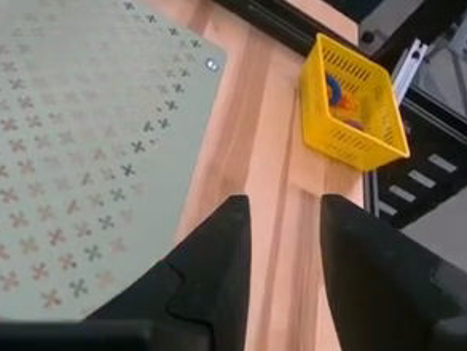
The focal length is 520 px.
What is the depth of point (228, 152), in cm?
50.2
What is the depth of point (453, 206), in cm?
241.2
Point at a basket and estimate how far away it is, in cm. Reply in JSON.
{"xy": [372, 145], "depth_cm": 55.6}
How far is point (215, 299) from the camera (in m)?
0.063
